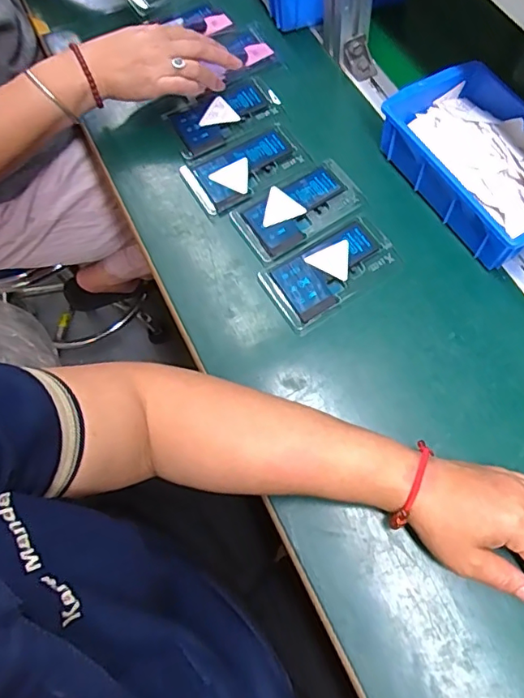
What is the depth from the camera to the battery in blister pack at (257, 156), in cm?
55.1
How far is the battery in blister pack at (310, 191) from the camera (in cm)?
53.4
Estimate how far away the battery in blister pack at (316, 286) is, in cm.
50.2
